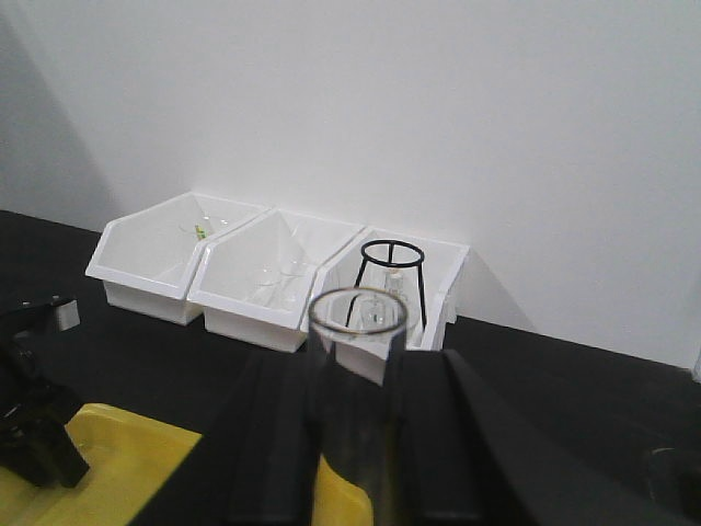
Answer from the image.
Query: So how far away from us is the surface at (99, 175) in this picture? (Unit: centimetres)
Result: 97.9
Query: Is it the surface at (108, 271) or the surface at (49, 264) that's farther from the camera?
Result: surface at (49, 264)
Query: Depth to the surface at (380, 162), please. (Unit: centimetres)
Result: 78.8
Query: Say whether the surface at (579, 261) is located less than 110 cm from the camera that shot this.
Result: yes
